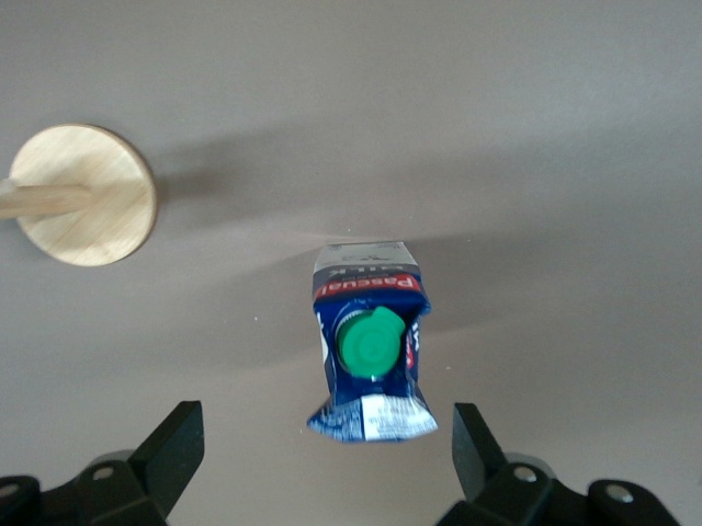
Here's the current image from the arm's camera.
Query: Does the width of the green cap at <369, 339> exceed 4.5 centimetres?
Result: no
